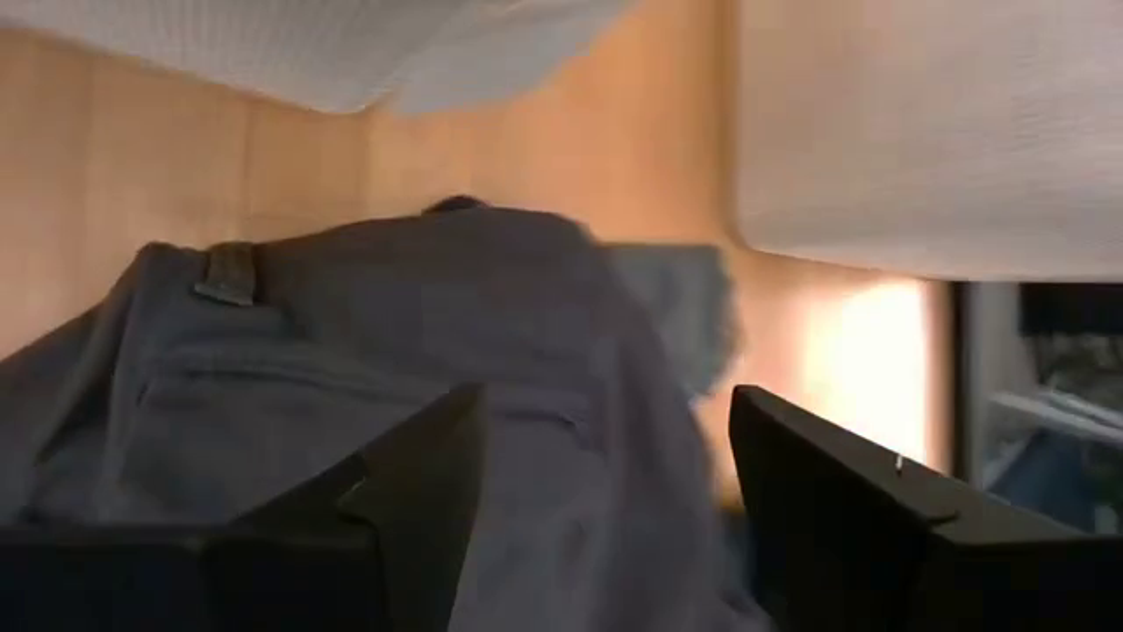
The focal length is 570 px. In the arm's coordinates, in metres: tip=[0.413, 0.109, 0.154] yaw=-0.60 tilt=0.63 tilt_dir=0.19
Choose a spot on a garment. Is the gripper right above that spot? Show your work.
Garment: pixel (251, 357)
Where the gripper would land: (419, 382)
Offset right in the image ≈ -0.066 m
Offset up in the image ≈ 0.011 m
Image right, in the arm's axes = (cos(yaw), sin(yaw)) = (cos(-0.60), sin(-0.60)) = (0.825, -0.565)
Image up, in the arm's axes = (-sin(yaw), cos(yaw)) = (0.565, 0.825)
Move = offset right × image right + offset up × image up = -0.066 × (0.825, -0.565) + 0.011 × (0.565, 0.825) = (-0.048, 0.046) m
Goal = tip + move = (0.413, 0.109) + (-0.048, 0.046) = (0.365, 0.155) m
Length of the move = √((-0.048)² + 0.046²) = 0.066 m
Lined up (within 0.02 m)? 0.066 ≥ 0.02, so no
